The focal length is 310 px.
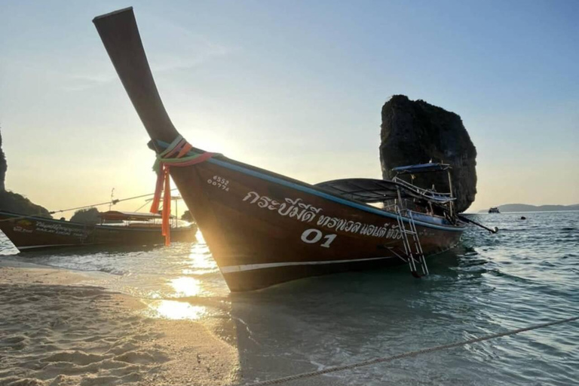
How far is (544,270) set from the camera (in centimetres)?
862

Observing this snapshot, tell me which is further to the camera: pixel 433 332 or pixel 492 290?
pixel 492 290

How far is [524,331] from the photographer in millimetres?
3711

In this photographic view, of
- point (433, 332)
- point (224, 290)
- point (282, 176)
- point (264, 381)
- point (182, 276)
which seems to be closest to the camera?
point (264, 381)

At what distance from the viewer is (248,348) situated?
3365 millimetres

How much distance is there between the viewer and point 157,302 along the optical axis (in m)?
5.56

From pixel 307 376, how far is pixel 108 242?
22113 mm

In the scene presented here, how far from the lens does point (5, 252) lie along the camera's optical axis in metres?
19.3

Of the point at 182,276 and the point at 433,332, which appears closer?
the point at 433,332

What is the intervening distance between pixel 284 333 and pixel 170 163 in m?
3.20

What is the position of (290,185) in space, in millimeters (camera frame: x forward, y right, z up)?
(5754, 21, 146)

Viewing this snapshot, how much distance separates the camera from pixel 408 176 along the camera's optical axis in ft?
175

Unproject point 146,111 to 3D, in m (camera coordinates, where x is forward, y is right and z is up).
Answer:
(4.88, -2.23, 1.28)

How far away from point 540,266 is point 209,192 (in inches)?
387

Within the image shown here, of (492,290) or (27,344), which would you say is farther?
(492,290)

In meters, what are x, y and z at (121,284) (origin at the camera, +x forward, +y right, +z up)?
(7.57, -4.08, -2.22)

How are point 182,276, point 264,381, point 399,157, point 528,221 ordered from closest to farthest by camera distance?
1. point 264,381
2. point 182,276
3. point 528,221
4. point 399,157

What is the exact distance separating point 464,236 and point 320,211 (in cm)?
2217

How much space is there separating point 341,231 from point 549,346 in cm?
365

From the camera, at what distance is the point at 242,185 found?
5.47m

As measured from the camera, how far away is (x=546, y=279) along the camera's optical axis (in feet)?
24.3

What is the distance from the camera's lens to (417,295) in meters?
6.00

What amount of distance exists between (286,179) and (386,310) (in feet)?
9.07
